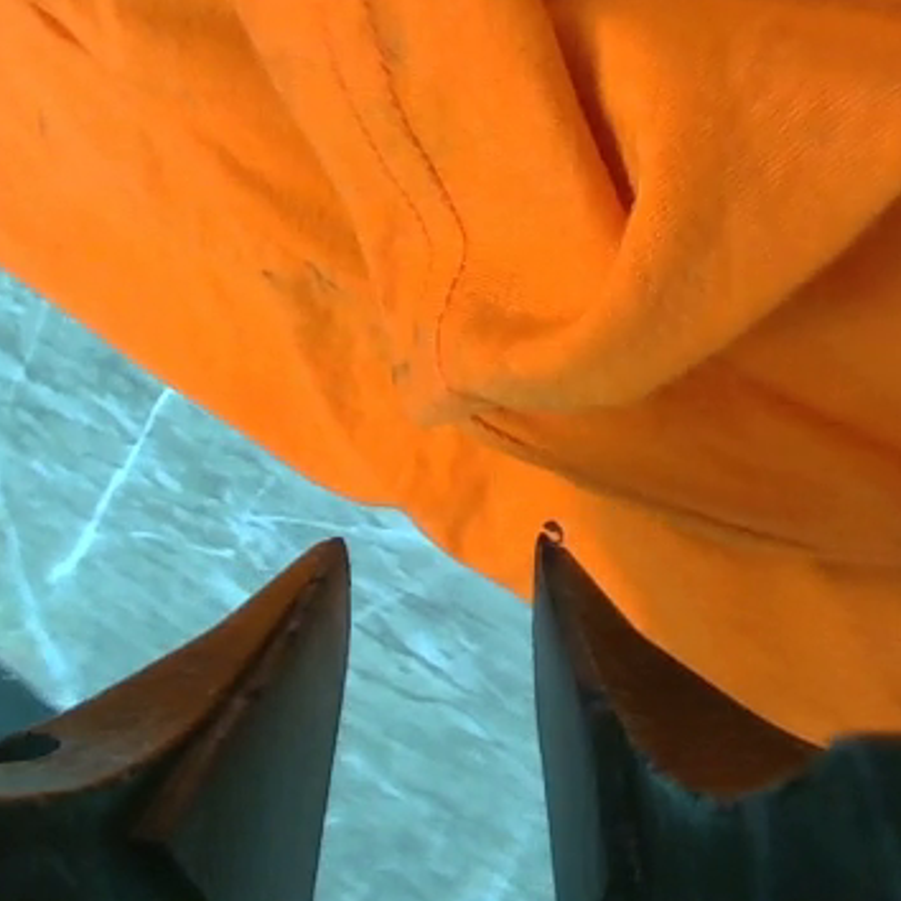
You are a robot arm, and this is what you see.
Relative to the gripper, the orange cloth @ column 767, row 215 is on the right.
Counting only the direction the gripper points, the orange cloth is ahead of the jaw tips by 9 millimeters.
